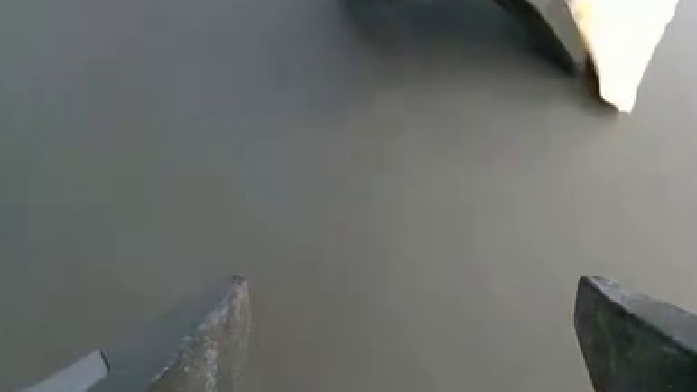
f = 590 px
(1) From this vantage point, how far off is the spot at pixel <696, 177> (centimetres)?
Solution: 25.1 cm
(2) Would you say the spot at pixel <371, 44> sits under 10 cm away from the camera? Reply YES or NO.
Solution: NO
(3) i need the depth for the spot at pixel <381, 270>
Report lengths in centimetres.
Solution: 21.8 cm
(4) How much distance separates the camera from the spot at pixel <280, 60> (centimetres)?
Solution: 22.5 cm
